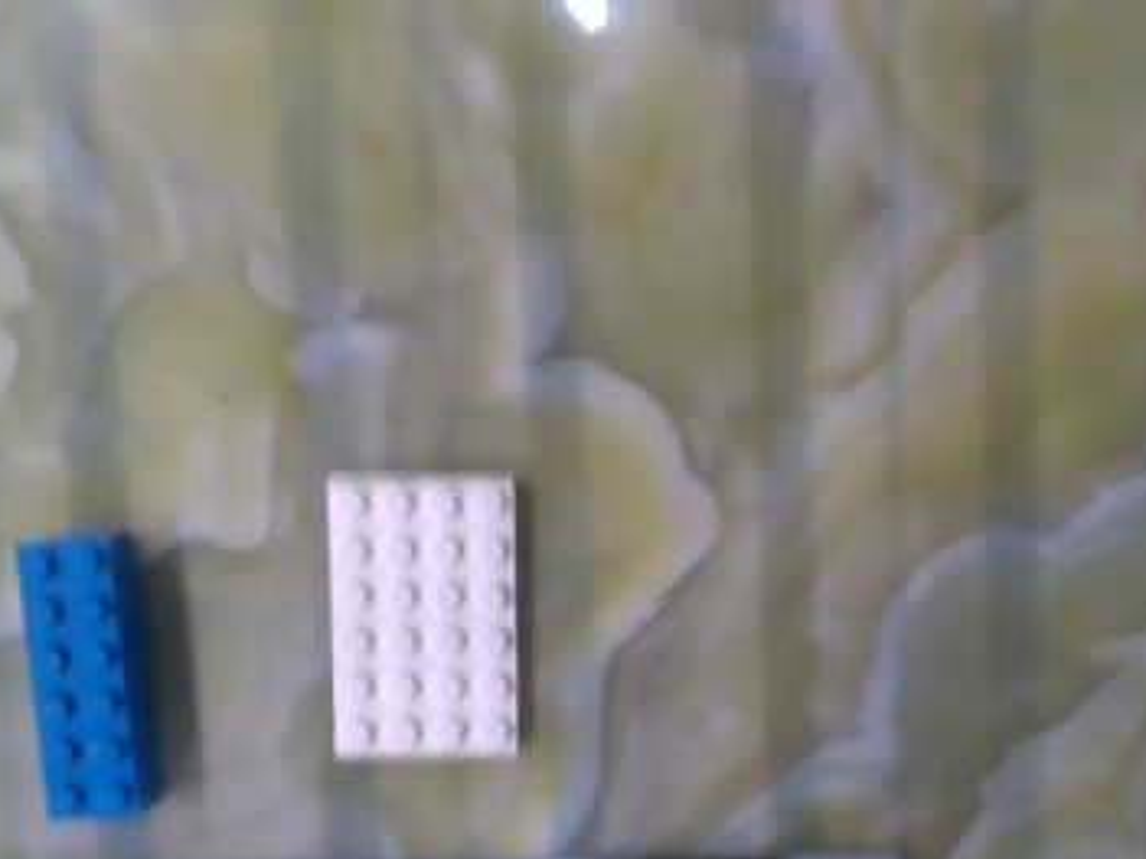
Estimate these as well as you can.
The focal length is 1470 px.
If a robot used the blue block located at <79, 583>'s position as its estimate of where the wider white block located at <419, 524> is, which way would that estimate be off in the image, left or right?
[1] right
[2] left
[2] left
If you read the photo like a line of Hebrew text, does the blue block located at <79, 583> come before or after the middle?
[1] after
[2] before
[1] after
